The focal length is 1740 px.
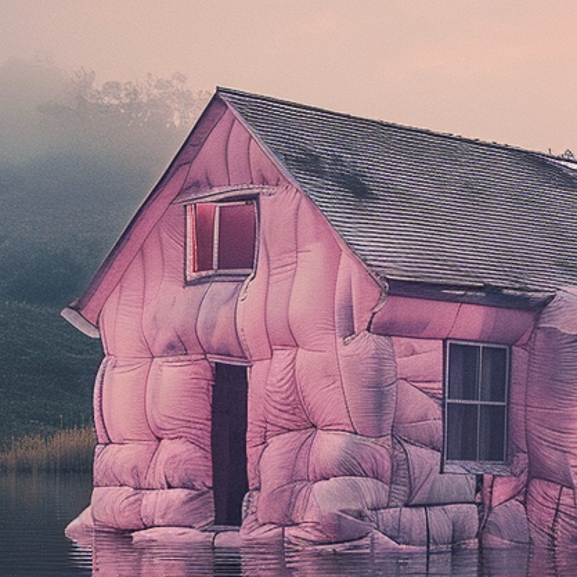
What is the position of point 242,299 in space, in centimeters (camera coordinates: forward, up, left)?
(2005, -13, 52)

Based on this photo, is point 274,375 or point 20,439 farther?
point 20,439

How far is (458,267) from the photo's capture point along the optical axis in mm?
19718

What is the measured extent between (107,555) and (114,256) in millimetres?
5034

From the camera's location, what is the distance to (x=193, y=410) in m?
20.9

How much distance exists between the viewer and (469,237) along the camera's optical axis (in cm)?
2098

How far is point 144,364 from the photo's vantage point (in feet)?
71.0

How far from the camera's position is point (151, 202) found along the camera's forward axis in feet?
71.3

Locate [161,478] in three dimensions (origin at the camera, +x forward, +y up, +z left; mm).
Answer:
(21019, -2285, 1528)

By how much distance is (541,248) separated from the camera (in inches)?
863

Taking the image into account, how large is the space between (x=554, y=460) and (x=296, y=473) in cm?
319

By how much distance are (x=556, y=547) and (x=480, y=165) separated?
19.8 feet

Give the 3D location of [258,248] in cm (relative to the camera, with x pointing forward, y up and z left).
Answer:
(2019, 46, 35)

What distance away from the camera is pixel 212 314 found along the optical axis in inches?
807

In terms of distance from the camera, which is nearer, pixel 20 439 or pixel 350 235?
pixel 350 235

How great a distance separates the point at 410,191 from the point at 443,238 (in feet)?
4.04

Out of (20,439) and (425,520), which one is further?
(20,439)

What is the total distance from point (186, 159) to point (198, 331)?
89.8 inches

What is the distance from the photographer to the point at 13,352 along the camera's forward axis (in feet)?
212

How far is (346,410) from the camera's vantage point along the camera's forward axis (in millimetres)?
18591

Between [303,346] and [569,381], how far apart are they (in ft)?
10.6
